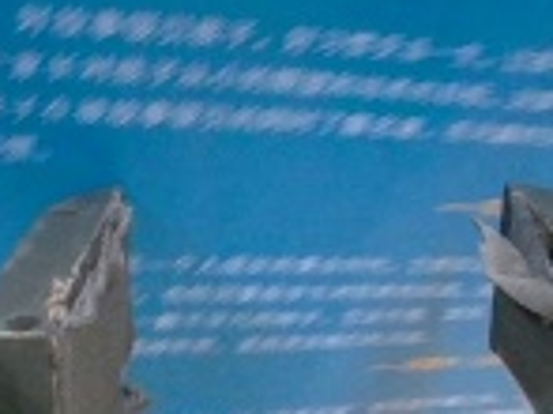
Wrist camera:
Taking depth into account, pixel (x=310, y=103) and pixel (x=197, y=265) are 3.1 centimetres apart.
Measured from the camera, pixel (x=197, y=265) is 12.4 centimetres away.
Judging by eye, pixel (x=159, y=363) is 13.6 centimetres from the camera.
Along the camera's viewing axis, pixel (x=174, y=156) is 10.7 centimetres out.
The depth at pixel (x=141, y=62) is 10.0 centimetres.
The segment joining pixel (x=468, y=374) and pixel (x=159, y=363) has a length of 6.3 centimetres.
The camera is separated from pixel (x=310, y=103) by 11.0 centimetres.
The estimated depth of pixel (x=415, y=412) from the camera is 16.6 centimetres.
